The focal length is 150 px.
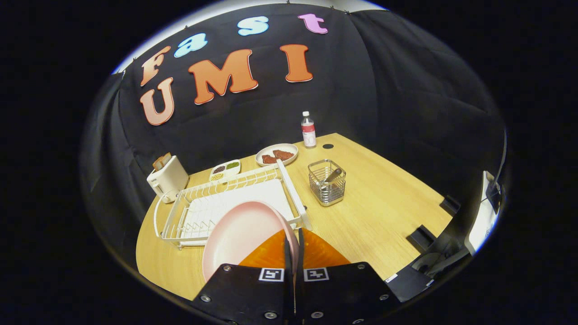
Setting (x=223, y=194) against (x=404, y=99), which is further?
(x=404, y=99)

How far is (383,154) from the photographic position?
2.833ft

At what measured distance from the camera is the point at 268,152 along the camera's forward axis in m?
0.70

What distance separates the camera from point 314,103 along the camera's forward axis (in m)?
0.73

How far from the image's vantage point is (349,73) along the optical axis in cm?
65.1

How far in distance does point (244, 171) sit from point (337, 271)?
0.60 metres

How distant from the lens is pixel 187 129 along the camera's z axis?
61.8 centimetres

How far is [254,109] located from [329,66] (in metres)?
0.51

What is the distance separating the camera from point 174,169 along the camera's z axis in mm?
503

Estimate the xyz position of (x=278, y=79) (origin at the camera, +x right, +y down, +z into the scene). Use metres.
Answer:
(-0.072, -0.512, 0.614)

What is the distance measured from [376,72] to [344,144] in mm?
586

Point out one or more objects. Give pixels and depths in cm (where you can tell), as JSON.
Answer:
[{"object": "white wire dish rack", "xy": [235, 198]}, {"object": "wooden table", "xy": [388, 198], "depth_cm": 33.4}, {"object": "pale pink plate", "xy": [241, 234], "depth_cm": 19.7}, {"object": "white toaster", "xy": [168, 178], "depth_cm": 43.1}, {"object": "small divided dish", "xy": [226, 169], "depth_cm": 62.3}, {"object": "square wire basket", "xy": [327, 183]}]

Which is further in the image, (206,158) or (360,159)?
(206,158)

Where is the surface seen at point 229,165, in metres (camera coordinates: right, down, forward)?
(-0.300, -0.014, 0.654)

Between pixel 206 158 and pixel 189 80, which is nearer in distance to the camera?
pixel 189 80

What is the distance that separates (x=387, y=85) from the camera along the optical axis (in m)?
0.58

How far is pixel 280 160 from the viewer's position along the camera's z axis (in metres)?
0.40

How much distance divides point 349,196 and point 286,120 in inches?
22.02
